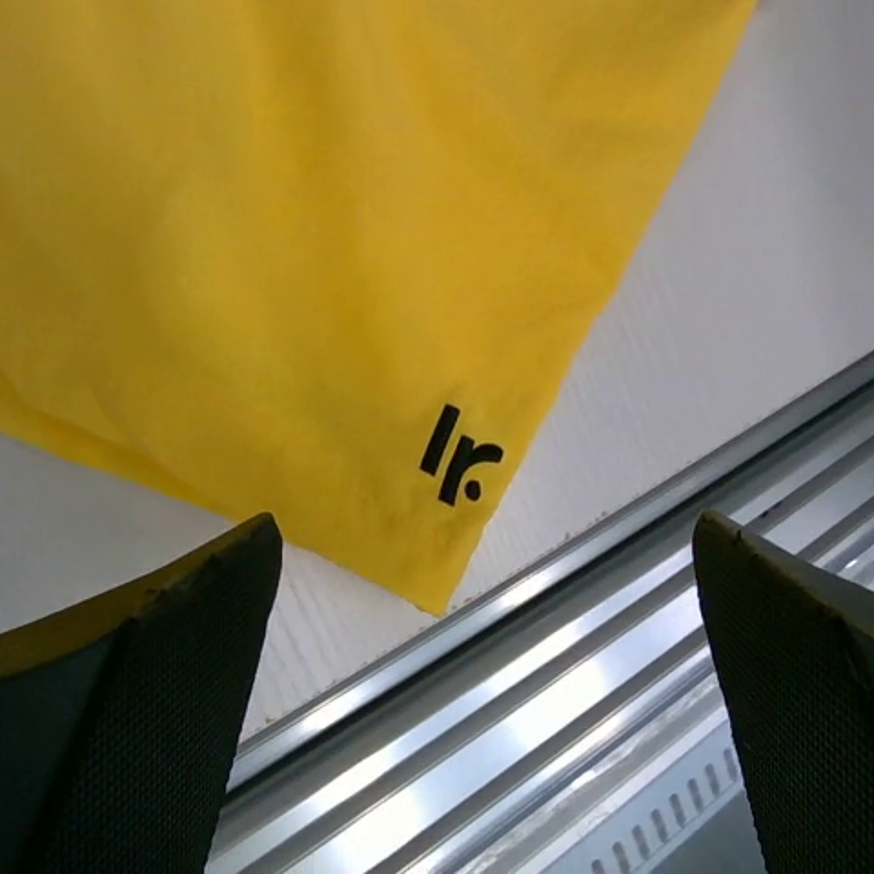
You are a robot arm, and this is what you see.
In image terms, the vertical direction the dark logo located at (x=468, y=454) must move to reach the yellow cloth located at (x=221, y=237) is up.
Horizontal side of the fingertips where the yellow cloth located at (x=221, y=237) appears: left
In this photo, the way the yellow cloth located at (x=221, y=237) must go, left or right, to reach the dark logo located at (x=468, y=454) is right.
